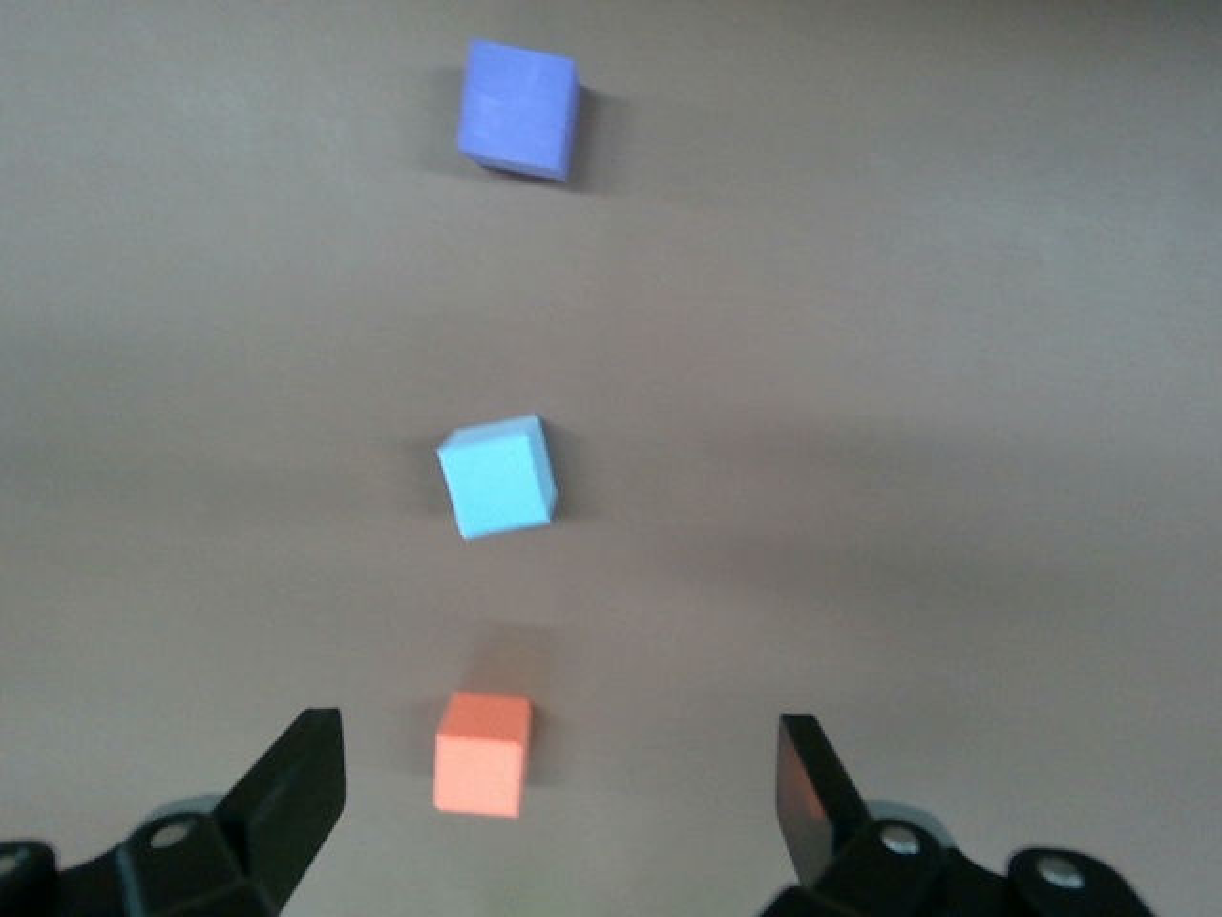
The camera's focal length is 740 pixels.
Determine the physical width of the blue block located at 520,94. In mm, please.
around 64 mm

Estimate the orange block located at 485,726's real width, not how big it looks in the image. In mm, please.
around 65 mm

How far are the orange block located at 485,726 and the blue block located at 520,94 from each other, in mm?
around 430 mm

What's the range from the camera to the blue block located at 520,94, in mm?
around 419 mm

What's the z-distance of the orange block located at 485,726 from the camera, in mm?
around 551 mm

